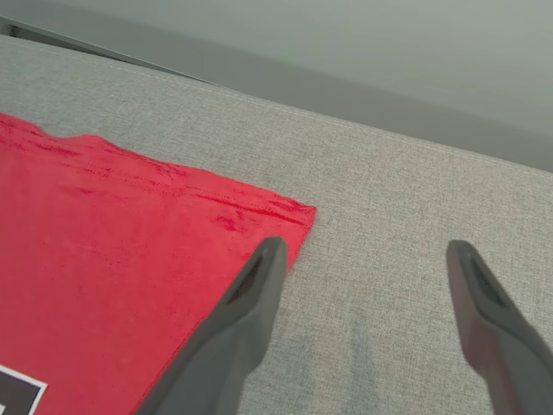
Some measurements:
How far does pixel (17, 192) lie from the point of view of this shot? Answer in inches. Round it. 11 inches
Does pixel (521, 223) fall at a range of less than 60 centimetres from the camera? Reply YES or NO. YES
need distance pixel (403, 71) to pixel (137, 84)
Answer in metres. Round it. 0.26 metres
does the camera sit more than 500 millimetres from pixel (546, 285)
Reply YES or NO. NO
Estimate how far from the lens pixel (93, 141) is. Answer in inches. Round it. 12 inches
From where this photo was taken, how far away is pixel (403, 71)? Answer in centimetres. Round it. 42 centimetres
